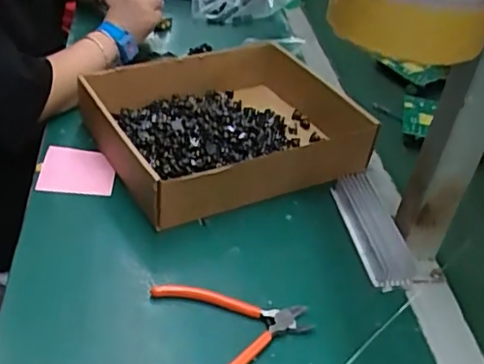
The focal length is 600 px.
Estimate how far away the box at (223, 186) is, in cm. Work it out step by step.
Edge pixels: (116, 175), (357, 104)
Physical span ≈ 31.9 cm
Span in pixels = sqrt((357 - 116)^2 + (175 - 104)^2) = 251 px
Depth = focal length * physical span / span in pixels = 600 * 31.9 / 251 = 76.3 cm
